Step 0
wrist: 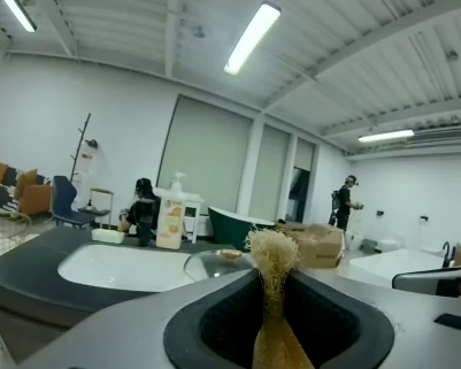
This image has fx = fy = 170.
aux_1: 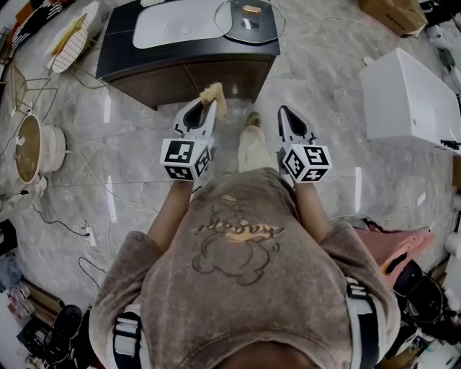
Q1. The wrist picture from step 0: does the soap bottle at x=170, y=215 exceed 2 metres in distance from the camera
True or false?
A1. false

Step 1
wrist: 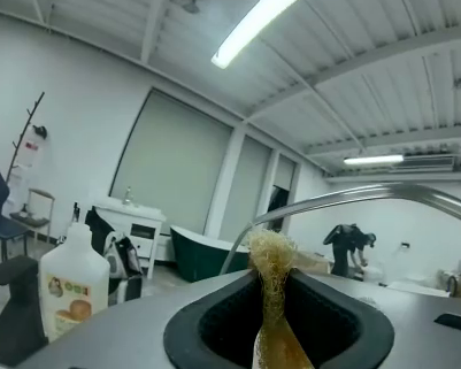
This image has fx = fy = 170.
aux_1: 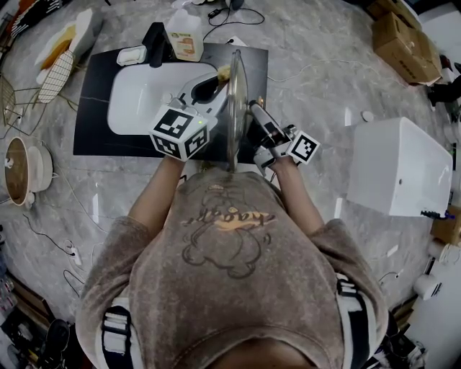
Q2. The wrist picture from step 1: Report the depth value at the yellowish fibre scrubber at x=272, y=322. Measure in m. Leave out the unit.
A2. 0.09

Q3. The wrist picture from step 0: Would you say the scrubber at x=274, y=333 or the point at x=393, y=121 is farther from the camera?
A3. point at x=393, y=121

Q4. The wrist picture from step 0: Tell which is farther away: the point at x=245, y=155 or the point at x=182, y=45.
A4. point at x=245, y=155

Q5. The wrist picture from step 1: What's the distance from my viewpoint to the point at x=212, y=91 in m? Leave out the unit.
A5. 2.81

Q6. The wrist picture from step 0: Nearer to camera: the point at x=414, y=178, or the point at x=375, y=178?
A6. point at x=414, y=178

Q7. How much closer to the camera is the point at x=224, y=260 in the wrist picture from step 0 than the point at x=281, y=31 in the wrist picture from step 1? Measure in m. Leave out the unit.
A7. 0.83

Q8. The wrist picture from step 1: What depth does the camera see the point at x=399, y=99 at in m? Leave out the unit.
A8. 1.49

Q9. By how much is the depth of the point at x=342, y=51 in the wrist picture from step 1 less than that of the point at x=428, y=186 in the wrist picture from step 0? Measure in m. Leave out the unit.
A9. 0.92

